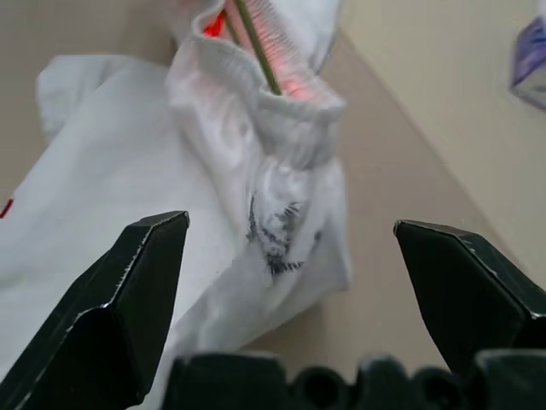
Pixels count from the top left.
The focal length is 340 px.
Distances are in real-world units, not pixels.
The spot at pixel (171, 305) lies at a distance from the spot at pixel (418, 292) of about 6.4 centimeters.
The depth at the spot at pixel (450, 278) is 7.5 centimeters.
The difference in camera distance, the spot at pixel (418, 292) minus the spot at pixel (67, 308), is 3.1 centimeters.
Between the spot at pixel (501, 338) and the spot at pixel (171, 305), the lens is nearest to the spot at pixel (501, 338).
